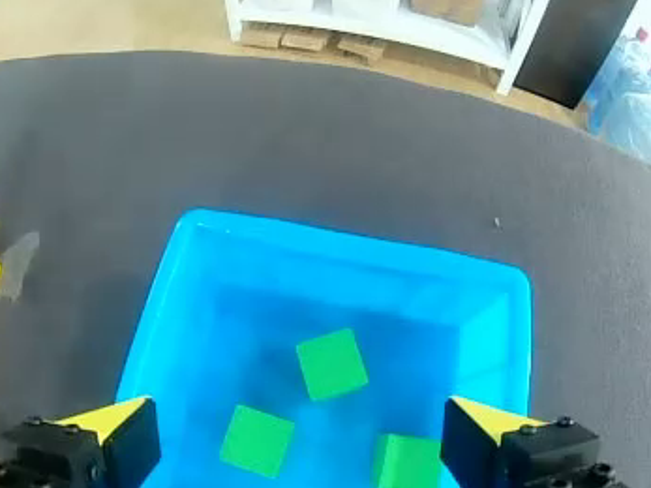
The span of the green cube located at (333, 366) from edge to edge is 3 centimetres.
